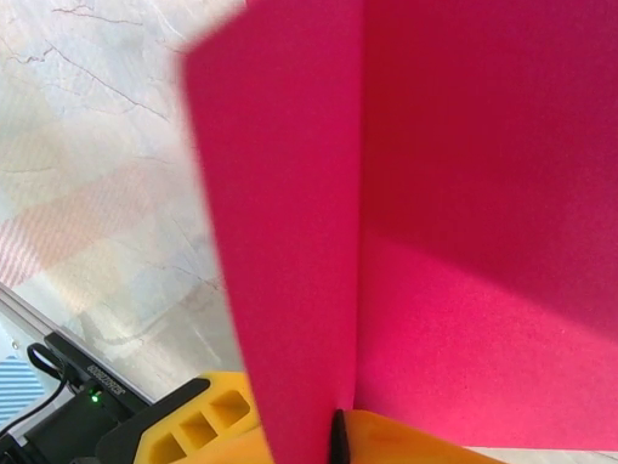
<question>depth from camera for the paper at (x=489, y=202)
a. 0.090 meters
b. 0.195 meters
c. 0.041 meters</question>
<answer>a</answer>
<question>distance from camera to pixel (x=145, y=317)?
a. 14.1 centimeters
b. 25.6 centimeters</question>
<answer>b</answer>
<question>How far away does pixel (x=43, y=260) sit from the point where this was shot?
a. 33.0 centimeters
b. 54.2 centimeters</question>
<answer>a</answer>
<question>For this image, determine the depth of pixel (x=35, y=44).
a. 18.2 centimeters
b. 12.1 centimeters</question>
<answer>a</answer>
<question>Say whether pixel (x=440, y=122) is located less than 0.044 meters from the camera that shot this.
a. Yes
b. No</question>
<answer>b</answer>
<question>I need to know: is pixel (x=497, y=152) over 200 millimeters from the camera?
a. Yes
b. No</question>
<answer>b</answer>
